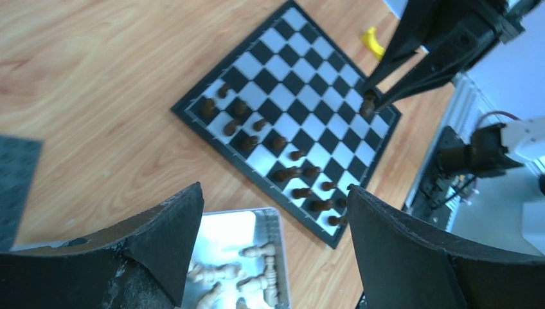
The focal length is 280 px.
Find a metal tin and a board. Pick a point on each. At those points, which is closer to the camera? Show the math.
Metal tin: pixel (237, 230), depth ≈ 38.6 cm
Board: pixel (290, 74), depth ≈ 46.3 cm
Compare the depths: 38.6 < 46.3
Closer to the camera: metal tin
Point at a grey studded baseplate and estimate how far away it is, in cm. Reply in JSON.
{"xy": [19, 149], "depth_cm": 29.8}
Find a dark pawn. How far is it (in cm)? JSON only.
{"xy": [335, 221], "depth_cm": 42.9}
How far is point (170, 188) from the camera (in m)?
0.365
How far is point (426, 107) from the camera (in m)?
0.641
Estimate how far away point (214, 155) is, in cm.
40.0
